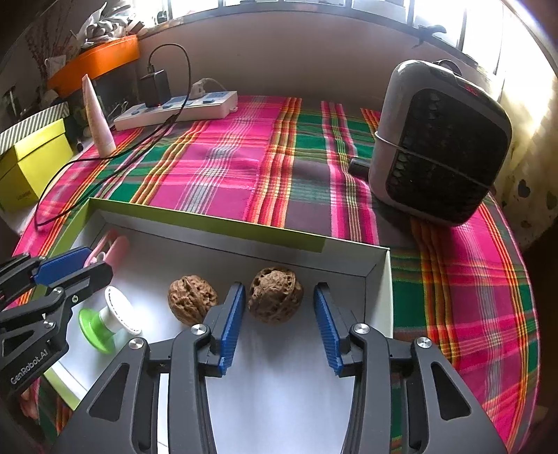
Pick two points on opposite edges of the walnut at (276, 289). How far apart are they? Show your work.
Physical size ≈ 3.0 cm
Edges: (268, 323), (282, 268)
Size in pixels = √((282 − 268)² + (323 − 268)²) = 57 px
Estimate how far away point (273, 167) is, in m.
0.206
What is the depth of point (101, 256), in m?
0.126
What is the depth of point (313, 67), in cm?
34.7
